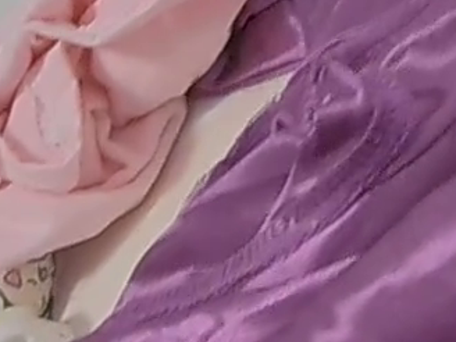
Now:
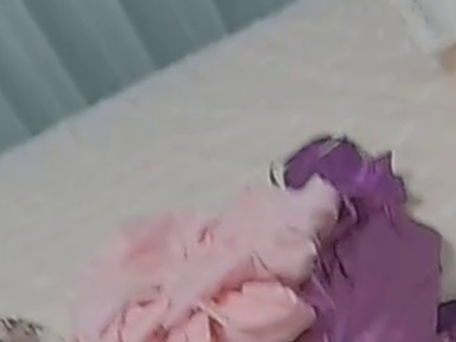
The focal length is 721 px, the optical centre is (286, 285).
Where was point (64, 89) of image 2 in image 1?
out of view
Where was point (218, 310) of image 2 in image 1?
[82, 32]
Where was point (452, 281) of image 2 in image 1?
out of view
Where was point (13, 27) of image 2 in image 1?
out of view
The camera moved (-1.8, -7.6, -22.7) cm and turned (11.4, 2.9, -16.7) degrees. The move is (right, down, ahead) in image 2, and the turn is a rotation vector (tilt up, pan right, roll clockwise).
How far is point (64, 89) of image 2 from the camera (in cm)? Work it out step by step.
In image 1: out of view, so can't triangulate
Depth by eye ≈ 170.3 cm
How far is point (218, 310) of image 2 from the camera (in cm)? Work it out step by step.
In image 1: (82, 32)
Lens distortion: too large to triangulate
Depth by eye ≈ 47.5 cm
